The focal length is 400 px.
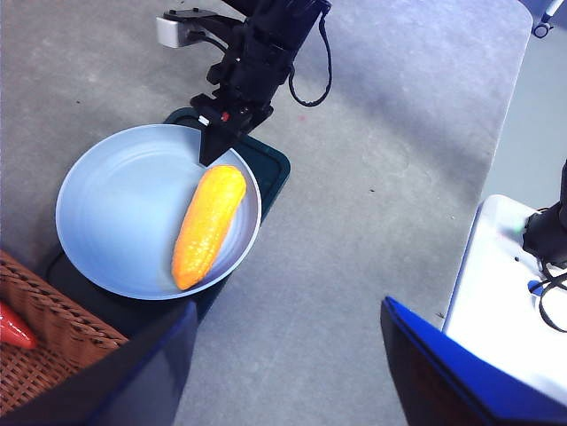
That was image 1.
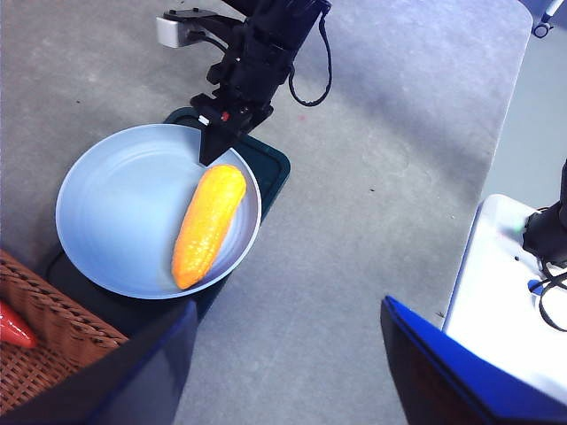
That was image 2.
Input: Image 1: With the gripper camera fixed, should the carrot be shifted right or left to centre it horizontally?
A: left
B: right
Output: B: right
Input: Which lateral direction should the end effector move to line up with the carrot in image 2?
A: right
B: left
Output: B: left
